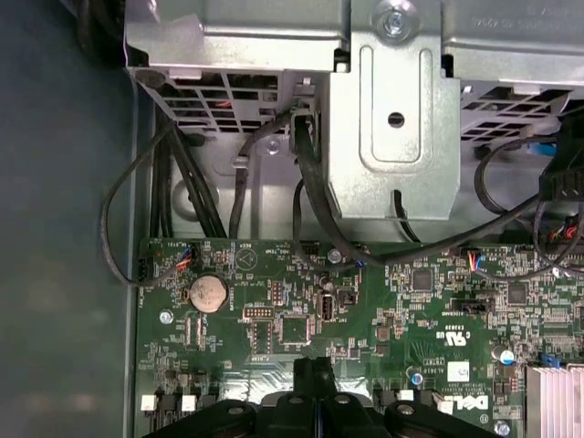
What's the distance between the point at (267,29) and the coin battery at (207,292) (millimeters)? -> Just about 133 millimeters.
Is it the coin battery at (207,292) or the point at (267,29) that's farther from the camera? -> The coin battery at (207,292) is deeper.
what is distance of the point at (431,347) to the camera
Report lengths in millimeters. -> Looks like 209 millimeters.
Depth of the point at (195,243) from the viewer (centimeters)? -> 20.5 centimeters or so.
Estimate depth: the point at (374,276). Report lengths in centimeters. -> It's about 20.9 centimeters away.
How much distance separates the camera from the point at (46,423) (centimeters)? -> Its depth is about 12.5 centimeters.
